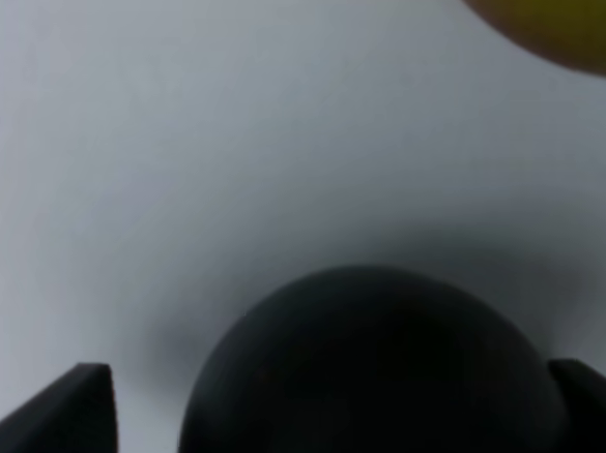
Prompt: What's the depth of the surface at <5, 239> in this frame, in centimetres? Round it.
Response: 13 centimeters

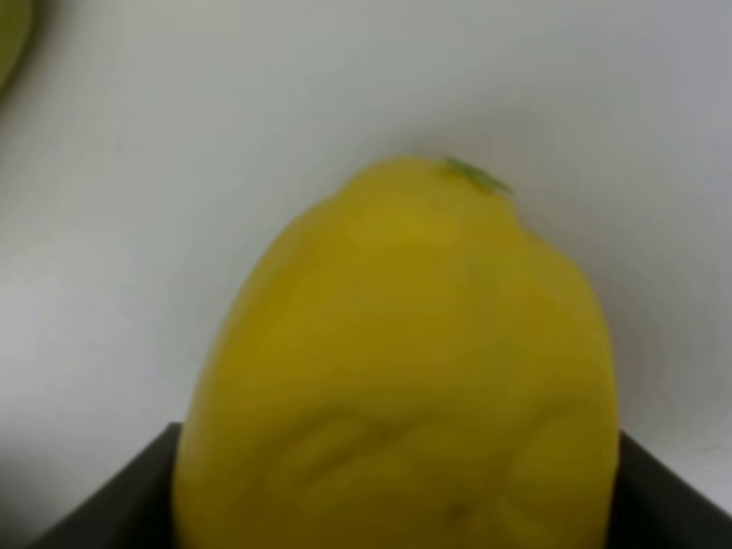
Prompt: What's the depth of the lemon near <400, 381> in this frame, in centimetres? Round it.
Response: 9 centimeters

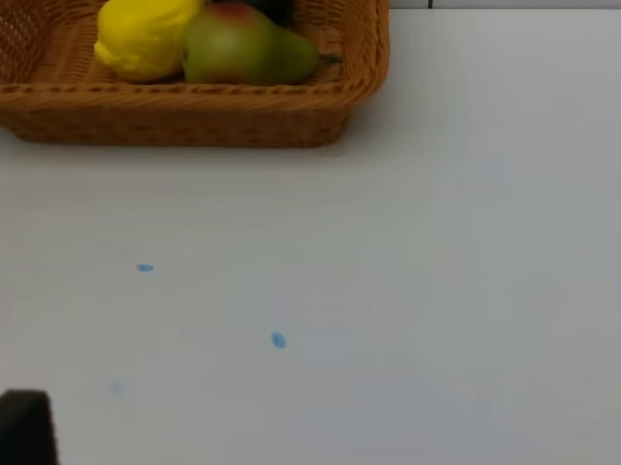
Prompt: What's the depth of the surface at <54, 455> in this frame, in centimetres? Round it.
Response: 12 centimeters

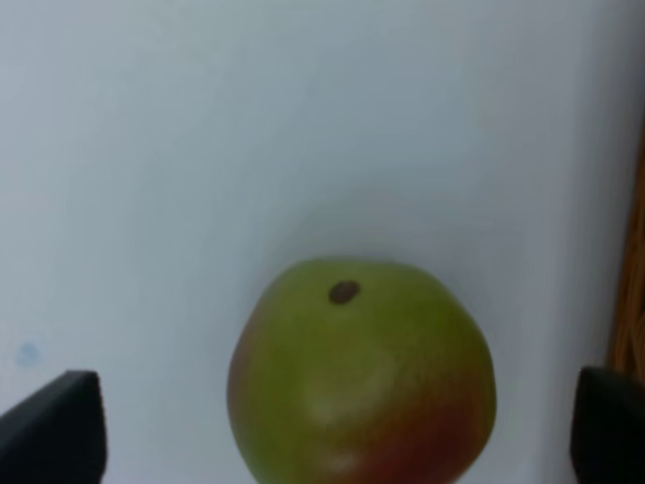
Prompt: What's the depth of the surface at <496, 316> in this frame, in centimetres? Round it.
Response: 22 centimeters

